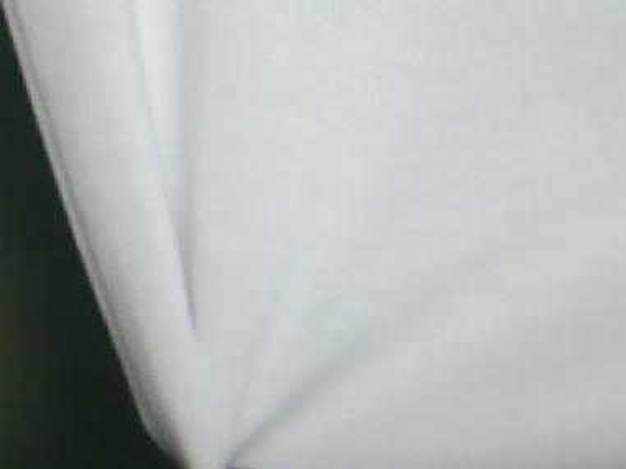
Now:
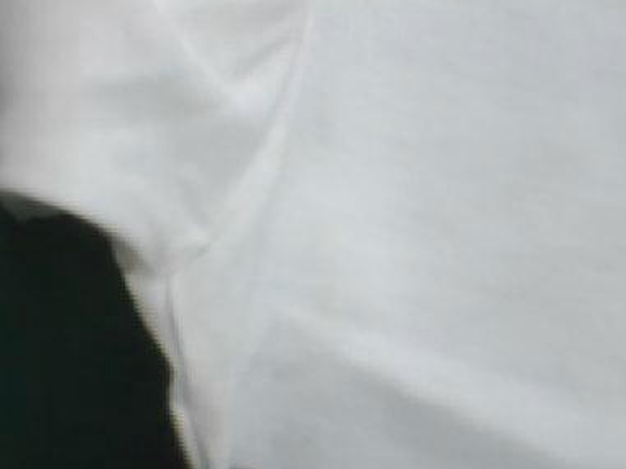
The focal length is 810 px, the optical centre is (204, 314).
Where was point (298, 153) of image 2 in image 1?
out of view
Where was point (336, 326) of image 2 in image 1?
out of view
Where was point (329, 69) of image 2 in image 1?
out of view
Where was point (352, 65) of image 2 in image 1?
out of view
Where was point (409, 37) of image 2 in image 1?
out of view
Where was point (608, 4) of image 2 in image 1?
out of view
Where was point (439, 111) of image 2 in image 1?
out of view
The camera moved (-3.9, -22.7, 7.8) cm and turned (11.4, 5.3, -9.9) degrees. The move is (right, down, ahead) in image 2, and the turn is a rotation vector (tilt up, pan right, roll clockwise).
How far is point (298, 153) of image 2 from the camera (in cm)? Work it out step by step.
Same point in image 1: out of view, so can't triangulate
Depth: about 13.5 cm
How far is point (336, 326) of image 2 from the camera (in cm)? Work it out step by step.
Same point in image 1: out of view, so can't triangulate
Depth: about 13.2 cm
